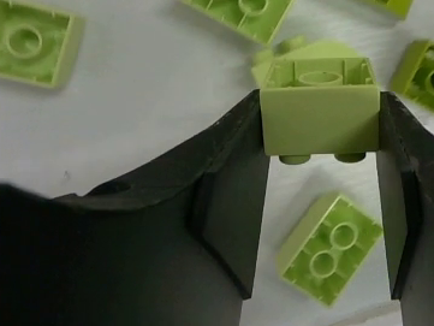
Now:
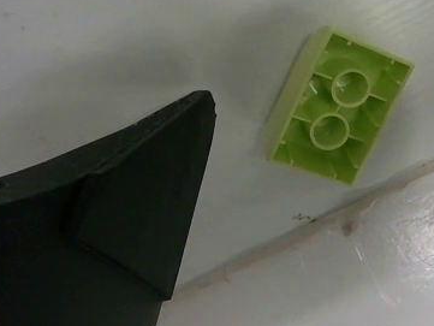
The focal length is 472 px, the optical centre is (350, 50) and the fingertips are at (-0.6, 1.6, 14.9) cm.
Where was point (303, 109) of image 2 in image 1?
[309, 245]
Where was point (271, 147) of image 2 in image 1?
[280, 268]
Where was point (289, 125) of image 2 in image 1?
[298, 254]
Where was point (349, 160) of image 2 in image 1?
[331, 289]
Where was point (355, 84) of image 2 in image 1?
[345, 234]
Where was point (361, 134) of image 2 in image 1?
[342, 271]
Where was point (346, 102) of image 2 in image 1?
[338, 245]
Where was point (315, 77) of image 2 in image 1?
[321, 224]
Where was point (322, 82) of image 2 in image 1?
[323, 229]
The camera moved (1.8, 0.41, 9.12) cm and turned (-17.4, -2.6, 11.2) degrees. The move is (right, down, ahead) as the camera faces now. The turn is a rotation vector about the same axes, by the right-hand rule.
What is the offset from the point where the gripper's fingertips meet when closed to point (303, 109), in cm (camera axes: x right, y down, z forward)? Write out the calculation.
Match in image 1: (309, 245)
Lens distortion: small
Without the rotation = (309, 245) rotated by (17.4, 2.6, -11.2) degrees = (355, 94)
Parallax in x = 355 - 303 = 52 px
Pixels from centre = 355 - 350 = 5 px
Depth = (focal length * move right - pixels from centre * move ahead) / parallax = (472 * 1.8 - 5 * 9.12) / 52 = (849.6 - 45.6) / 52 = 804 / 52 = 15.5 cm
Right of the camera = (x - centre x) * depth / focal length = (303 - 350) * 15.5 / 472 = -1.5 cm
Down from the camera = (y - centre y) * depth / focal length = (109 - 50) * 15.5 / 472 = 1.9 cm
Offset = (right, down, depth) - fingertips = (-1.5, 1.9, 15.5) - (-0.6, 1.6, 14.9) = (-0.9, 0.3, 0.6) cm
Between the fingers? yes
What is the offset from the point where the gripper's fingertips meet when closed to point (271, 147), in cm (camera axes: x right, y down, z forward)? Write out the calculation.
Match in image 1: (280, 268)
Lens distortion: small
Without the rotation = (280, 268) rotated by (17.4, 2.6, -11.2) degrees = (333, 118)
Parallax in x = 333 - 271 = 62 px
Pixels from centre = 333 - 350 = -17 px
Depth = (focal length * move right - pixels from centre * move ahead) / parallax = (472 * 1.8 - (-17) * 9.12) / 62 = (849.6 - (-155.04)) / 62 = 1004.64 / 62 = 16.2 cm
Right of the camera = (x - centre x) * depth / focal length = (271 - 350) * 16.2 / 472 = -2.7 cm
Down from the camera = (y - centre y) * depth / focal length = (147 - 50) * 16.2 / 472 = 3.3 cm
Offset = (right, down, depth) - fingertips = (-2.7, 3.3, 16.2) - (-0.6, 1.6, 14.9) = (-2.1, 1.7, 1.3) cm
Between the fingers? no
